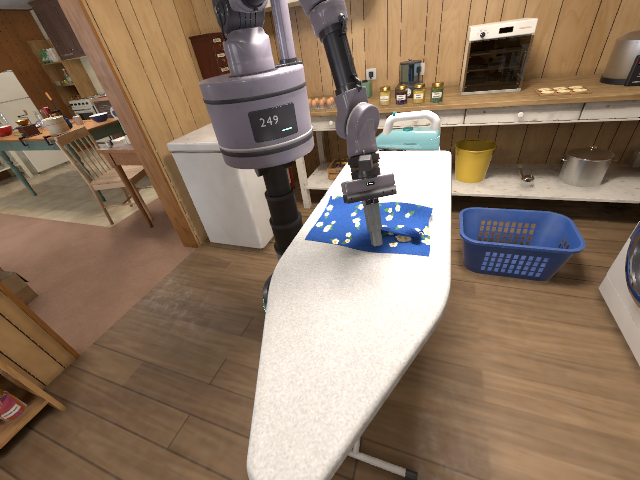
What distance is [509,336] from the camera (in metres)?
1.383

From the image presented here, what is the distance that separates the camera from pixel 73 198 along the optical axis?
368.3 cm

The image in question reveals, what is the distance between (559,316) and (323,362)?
156.1cm

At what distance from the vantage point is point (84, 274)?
2272 millimetres

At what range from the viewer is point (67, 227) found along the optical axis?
3.010 meters

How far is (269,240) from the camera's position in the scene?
2236mm

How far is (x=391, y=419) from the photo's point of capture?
116.0 centimetres

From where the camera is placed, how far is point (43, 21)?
4.566 m

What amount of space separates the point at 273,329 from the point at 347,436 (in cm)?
21.2

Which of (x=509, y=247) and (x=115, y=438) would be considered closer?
(x=115, y=438)

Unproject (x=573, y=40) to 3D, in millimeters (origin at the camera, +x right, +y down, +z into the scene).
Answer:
(1671, -1315, 1882)

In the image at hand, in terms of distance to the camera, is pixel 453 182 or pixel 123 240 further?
pixel 123 240

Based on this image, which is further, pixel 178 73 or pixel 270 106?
pixel 178 73

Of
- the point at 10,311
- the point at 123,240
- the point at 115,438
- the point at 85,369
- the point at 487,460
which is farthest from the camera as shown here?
the point at 123,240

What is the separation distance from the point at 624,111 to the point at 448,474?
6.574ft

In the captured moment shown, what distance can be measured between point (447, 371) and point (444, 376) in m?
0.030

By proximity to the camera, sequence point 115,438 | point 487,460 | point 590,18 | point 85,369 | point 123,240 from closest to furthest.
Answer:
1. point 487,460
2. point 115,438
3. point 85,369
4. point 590,18
5. point 123,240

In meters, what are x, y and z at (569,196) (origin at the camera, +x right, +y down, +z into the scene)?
(1.649, -0.287, 1.887)

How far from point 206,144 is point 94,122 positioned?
9.290 ft

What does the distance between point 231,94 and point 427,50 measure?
201.4cm

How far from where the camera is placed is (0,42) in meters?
4.640

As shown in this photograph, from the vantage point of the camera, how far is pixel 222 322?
168.8cm

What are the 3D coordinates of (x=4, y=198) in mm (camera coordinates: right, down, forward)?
(-4467, -588, 4042)
